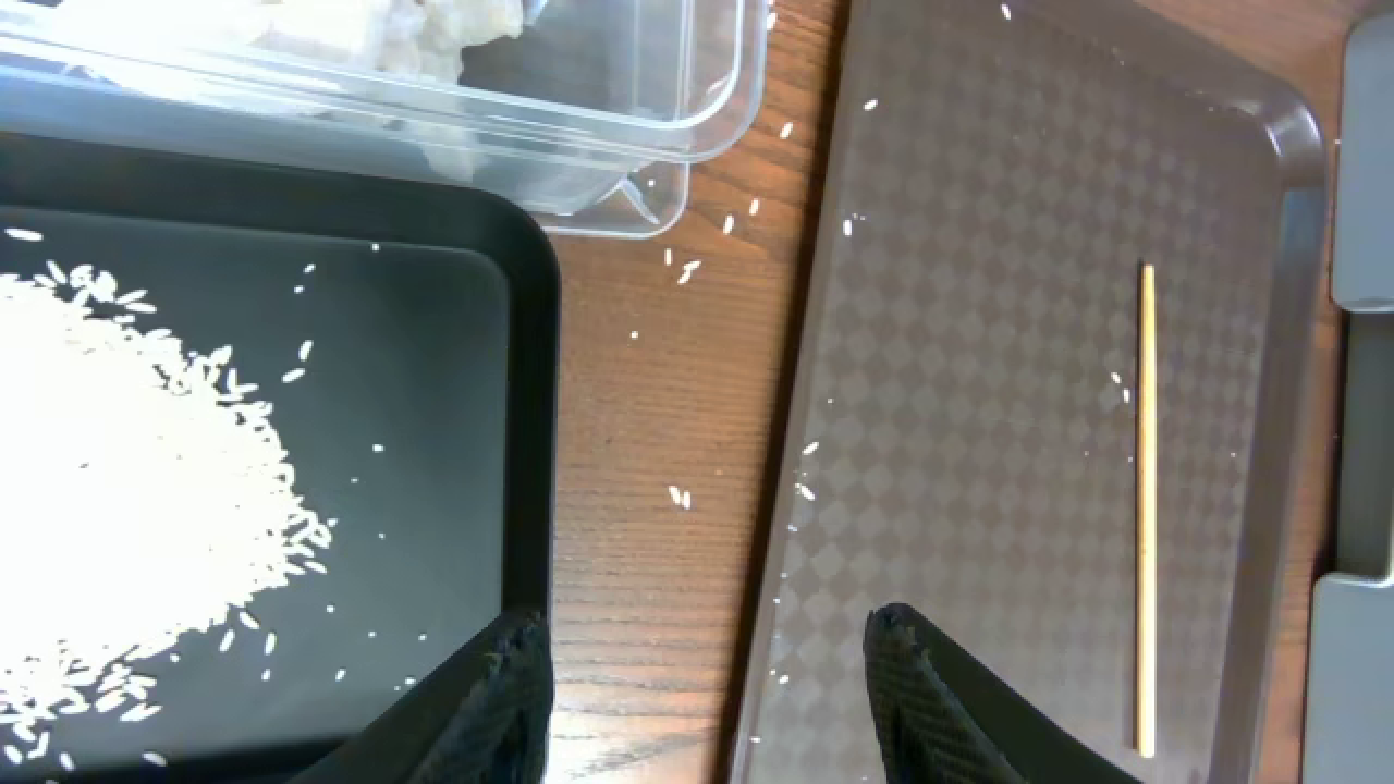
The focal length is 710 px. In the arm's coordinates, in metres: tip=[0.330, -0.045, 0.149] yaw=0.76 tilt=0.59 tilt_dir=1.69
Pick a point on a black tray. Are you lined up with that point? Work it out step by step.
Black tray: at (423, 308)
Going straight down, the gripper lands at: (540, 507)
Error right in the picture ≈ -0.033 m
Error up in the picture ≈ 0.060 m
Picture right, in the arm's axes = (cos(yaw), sin(yaw)) = (cos(0.76), sin(0.76)) = (0.725, 0.689)
Picture up, in the arm's axes = (-sin(yaw), cos(yaw)) = (-0.689, 0.725)
Move = error right × picture right + error up × picture up = -0.033 × (0.725, 0.689) + 0.060 × (-0.689, 0.725) = (-0.065, 0.021) m
Target = tip + move = (0.330, -0.045) + (-0.065, 0.021) = (0.265, -0.024) m
Distance to move = √((-0.065)² + 0.021²) = 0.068 m
Lined up (within 0.02 m)? 0.068 ≥ 0.02, so no
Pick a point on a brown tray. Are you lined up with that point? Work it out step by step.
Brown tray: at (1068, 149)
Going straight down, the gripper lands at: (540, 507)
Error right in the picture ≈ 0.241 m
Error up in the picture ≈ 0.149 m
Picture right, in the arm's axes = (cos(yaw), sin(yaw)) = (cos(0.76), sin(0.76)) = (0.725, 0.689)
Picture up, in the arm's axes = (-sin(yaw), cos(yaw)) = (-0.689, 0.725)
Move = error right × picture right + error up × picture up = 0.241 × (0.725, 0.689) + 0.149 × (-0.689, 0.725) = (0.072, 0.274) m
Target = tip + move = (0.330, -0.045) + (0.072, 0.274) = (0.402, 0.229) m
Distance to move = √(0.072² + 0.274²) = 0.283 m
Lined up (within 0.02 m)? 0.283 ≥ 0.02, so no
